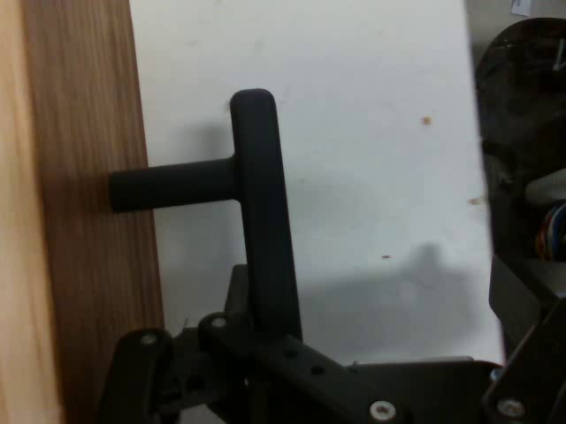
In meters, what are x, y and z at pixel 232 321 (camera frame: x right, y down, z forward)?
(-0.013, 0.028, 0.133)

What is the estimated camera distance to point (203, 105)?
0.229 m

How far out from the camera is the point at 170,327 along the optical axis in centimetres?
22.4

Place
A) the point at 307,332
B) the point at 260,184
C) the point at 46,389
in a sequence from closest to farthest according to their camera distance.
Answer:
the point at 46,389
the point at 260,184
the point at 307,332

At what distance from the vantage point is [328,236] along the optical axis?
0.225 m

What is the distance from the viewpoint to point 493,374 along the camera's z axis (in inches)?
4.42

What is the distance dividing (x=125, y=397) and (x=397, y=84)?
6.80 inches

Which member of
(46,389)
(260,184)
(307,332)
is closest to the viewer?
(46,389)

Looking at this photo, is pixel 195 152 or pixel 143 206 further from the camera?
pixel 195 152

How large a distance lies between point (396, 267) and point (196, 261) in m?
0.084

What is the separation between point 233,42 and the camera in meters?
0.230

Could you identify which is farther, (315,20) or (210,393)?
(315,20)

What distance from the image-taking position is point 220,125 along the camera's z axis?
0.228m

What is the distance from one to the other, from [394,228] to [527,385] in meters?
0.128

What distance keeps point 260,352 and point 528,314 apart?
0.268 feet

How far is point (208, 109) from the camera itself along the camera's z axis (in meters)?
0.229

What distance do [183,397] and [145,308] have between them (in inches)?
3.40

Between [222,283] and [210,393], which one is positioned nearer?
[210,393]

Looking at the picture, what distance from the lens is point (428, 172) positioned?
0.226 metres

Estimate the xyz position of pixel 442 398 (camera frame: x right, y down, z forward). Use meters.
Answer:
(0.031, 0.037, 0.105)

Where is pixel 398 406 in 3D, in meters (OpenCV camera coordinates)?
(0.020, 0.034, 0.093)

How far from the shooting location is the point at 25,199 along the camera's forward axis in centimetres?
10.9

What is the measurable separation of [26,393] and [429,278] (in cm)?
16.2
